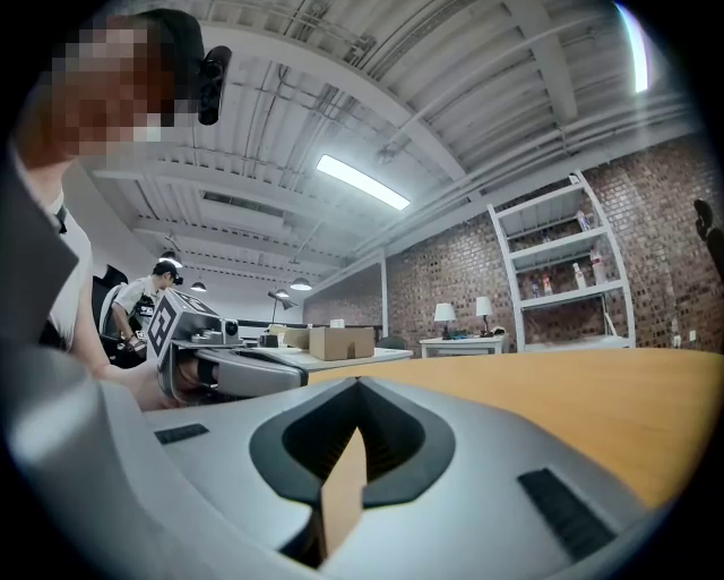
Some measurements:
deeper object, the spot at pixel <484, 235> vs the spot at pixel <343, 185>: the spot at pixel <343, 185>
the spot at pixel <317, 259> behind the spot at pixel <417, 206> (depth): 2.1 m
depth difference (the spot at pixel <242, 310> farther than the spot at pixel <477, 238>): 2.7 m
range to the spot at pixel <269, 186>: 2.2 m
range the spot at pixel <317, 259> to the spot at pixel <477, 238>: 3.6 m
